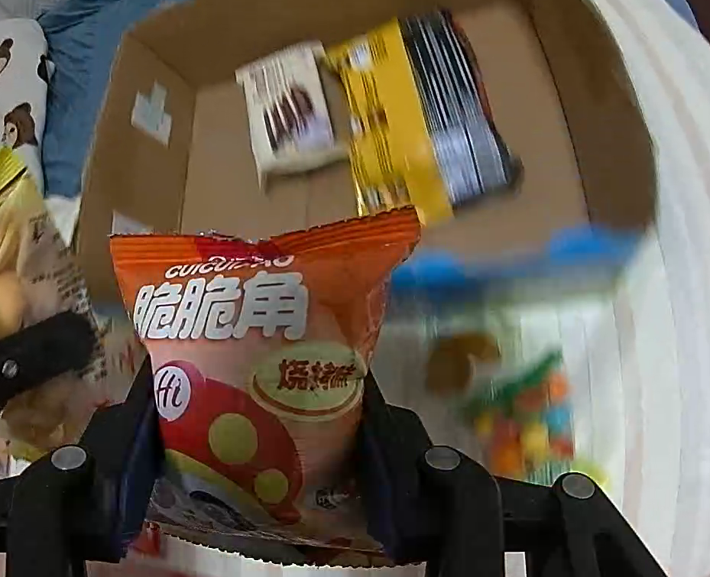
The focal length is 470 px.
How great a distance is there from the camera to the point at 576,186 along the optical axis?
26.7 cm

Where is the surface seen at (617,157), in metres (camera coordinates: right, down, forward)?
(0.133, -0.059, 0.203)

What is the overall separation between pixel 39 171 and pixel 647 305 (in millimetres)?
1208

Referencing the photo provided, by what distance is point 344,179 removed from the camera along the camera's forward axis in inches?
12.83

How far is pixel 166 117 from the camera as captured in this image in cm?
36.2

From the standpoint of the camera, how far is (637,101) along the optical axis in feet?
0.549

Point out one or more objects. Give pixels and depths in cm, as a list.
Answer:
- orange crisp packet (250, 339): 8.5 cm
- blurred candy bag (517, 408): 25.1 cm

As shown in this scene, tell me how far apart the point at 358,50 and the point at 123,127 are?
188 mm

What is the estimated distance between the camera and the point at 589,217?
0.851 ft

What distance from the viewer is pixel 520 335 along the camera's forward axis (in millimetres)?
262

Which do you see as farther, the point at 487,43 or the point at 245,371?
the point at 487,43

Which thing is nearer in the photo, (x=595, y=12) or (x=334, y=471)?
(x=334, y=471)

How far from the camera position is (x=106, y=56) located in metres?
1.036

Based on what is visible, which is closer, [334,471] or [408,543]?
[408,543]

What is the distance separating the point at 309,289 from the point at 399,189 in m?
0.212

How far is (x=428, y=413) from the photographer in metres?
0.269

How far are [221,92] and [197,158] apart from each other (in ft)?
0.224

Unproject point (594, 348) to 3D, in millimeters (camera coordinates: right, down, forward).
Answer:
(138, 36, 245)
